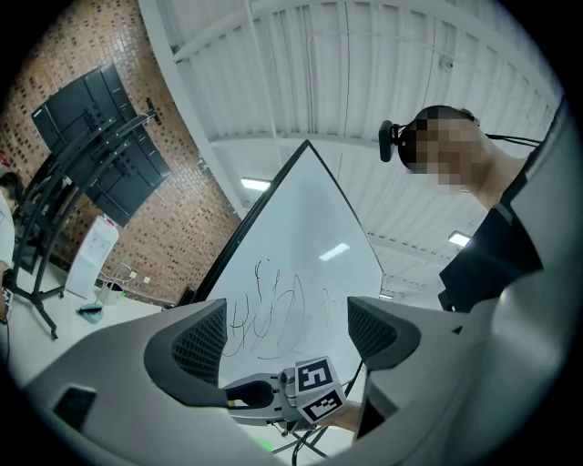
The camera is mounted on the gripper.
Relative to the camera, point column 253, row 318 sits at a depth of 10.4 in.
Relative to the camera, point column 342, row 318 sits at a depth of 20.3 in.
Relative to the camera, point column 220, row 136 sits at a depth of 79.0 in.
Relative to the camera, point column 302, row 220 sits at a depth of 15.7 in.
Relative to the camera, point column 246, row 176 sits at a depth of 99.4 in.
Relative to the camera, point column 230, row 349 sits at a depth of 8.6 in.
